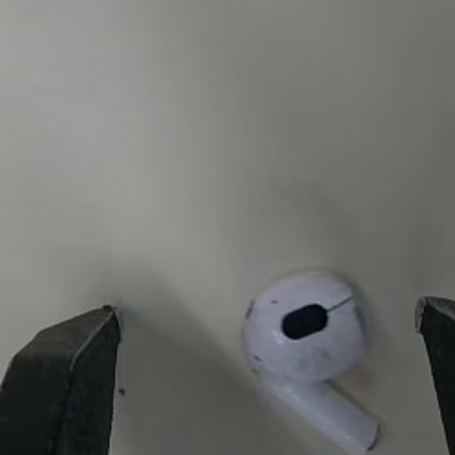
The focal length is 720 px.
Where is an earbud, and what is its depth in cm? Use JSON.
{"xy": [309, 335], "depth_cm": 9.9}
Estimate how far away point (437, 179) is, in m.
0.100
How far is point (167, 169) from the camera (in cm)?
9.8
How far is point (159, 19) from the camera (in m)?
0.092
